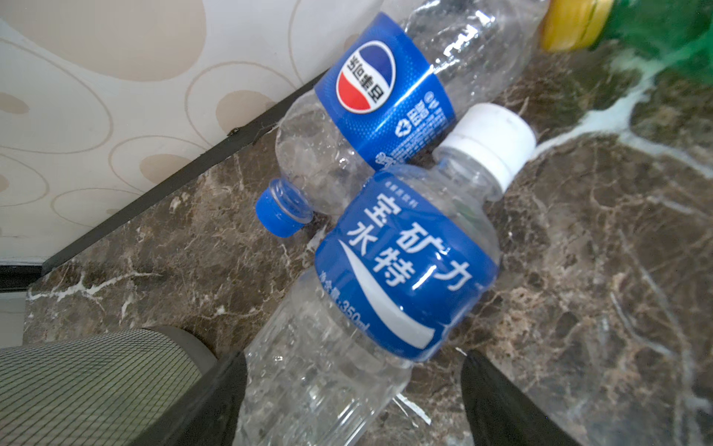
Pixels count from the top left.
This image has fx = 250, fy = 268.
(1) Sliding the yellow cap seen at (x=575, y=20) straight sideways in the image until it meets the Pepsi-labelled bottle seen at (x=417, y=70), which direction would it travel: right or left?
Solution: left
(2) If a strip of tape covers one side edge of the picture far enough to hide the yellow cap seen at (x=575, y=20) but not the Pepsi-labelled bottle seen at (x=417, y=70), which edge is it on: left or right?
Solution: right
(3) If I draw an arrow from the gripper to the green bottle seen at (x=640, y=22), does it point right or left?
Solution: right
